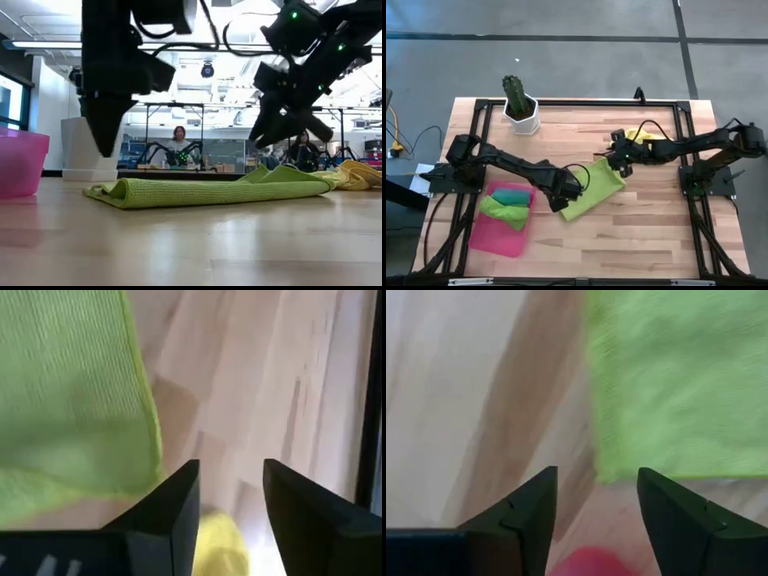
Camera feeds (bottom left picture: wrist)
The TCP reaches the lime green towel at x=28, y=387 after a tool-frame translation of 10 cm left, 2 cm up and 3 cm forward.
